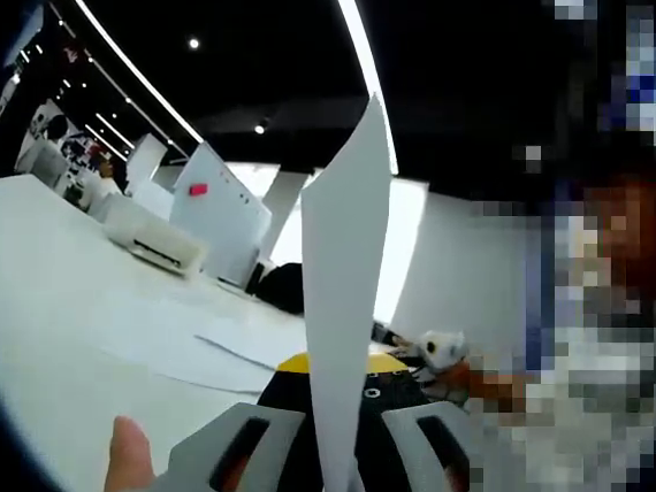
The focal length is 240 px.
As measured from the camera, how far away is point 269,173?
388.5 cm

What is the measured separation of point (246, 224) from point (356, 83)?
1733 millimetres

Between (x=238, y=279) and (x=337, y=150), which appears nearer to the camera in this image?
(x=238, y=279)

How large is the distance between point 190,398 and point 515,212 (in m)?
3.184

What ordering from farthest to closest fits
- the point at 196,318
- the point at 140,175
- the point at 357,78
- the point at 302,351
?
the point at 140,175 → the point at 357,78 → the point at 302,351 → the point at 196,318

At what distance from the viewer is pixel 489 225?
2333mm

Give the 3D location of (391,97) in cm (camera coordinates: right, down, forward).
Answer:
(62.7, -147.7, 202.8)

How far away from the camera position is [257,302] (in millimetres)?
1159

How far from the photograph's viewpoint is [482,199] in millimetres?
2469

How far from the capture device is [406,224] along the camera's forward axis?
273.4 centimetres

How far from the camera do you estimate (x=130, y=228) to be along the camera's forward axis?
0.581 m

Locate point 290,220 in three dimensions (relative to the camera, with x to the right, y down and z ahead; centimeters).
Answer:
(-52.1, -35.9, 335.3)

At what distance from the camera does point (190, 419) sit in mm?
120

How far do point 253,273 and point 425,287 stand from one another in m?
1.761

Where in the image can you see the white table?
(52, 305)

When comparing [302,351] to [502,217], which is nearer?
[302,351]

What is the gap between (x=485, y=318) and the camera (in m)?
2.012

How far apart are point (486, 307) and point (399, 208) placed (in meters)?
1.542
